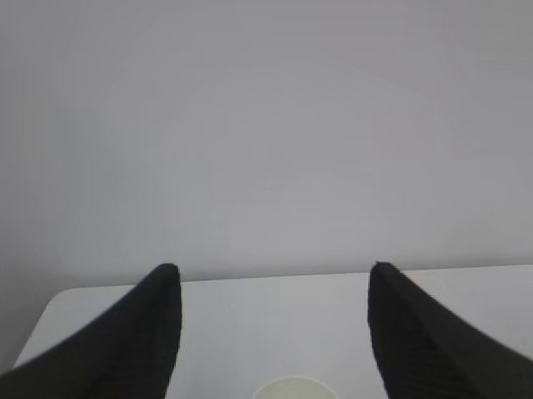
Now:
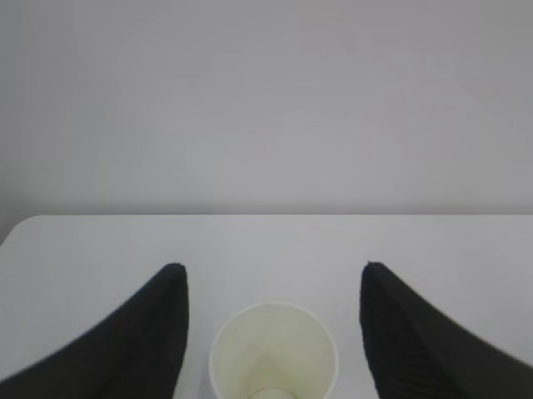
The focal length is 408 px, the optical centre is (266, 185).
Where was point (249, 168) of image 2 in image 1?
[262, 234]
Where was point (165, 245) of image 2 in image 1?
[188, 312]
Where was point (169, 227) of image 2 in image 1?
[190, 293]
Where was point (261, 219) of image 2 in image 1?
[275, 280]
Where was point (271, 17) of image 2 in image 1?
[274, 109]
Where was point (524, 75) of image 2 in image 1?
[507, 142]
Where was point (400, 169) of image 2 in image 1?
[402, 228]
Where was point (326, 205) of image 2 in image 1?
[336, 263]
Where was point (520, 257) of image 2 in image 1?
[523, 307]
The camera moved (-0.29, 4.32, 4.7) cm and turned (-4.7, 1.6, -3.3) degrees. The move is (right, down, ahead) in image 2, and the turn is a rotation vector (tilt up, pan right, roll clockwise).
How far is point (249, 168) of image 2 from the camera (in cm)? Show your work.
In image 1: (262, 234)
Lens distortion: small
With the camera's turn undone = (262, 234) rotated by (4.7, -1.6, 3.3) degrees = (249, 200)
Shift in y = 200 - 168 = 32 px
Pixels from centre = 200 - 185 = 15 px
Depth = (focal length · move down - pixels from centre · move ahead) / shift = (408 · 4.32 - 15 · 4.7) / 32 = (1762.56 - 70.5) / 32 = 1692.06 / 32 = 52.9 cm
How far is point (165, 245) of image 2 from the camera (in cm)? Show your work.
In image 1: (188, 312)
Lens distortion: small
With the camera's turn undone = (188, 312) rotated by (4.7, -1.6, 3.3) degrees = (172, 272)
Shift in y = 272 - 245 = 27 px
Pixels from centre = 272 - 185 = 87 px
Depth = (focal length · move down - pixels from centre · move ahead) / shift = (408 · 4.32 - 87 · 4.7) / 27 = (1762.56 - 408.9) / 27 = 1353.66 / 27 = 50.1 cm
